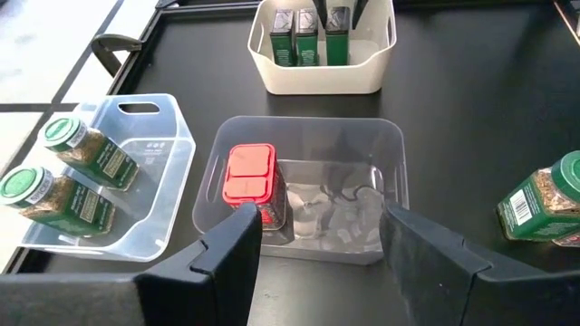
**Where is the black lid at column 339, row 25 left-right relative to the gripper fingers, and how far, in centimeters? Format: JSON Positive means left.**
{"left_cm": -5.1}

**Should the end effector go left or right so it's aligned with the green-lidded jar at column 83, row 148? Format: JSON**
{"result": "left"}

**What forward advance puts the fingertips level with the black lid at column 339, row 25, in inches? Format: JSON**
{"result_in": 13.2}

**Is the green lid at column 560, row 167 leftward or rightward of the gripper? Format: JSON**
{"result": "right"}

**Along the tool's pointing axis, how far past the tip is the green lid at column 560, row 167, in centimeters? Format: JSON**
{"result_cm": 12.3}

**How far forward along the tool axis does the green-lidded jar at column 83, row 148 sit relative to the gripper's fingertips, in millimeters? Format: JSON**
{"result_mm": 208}

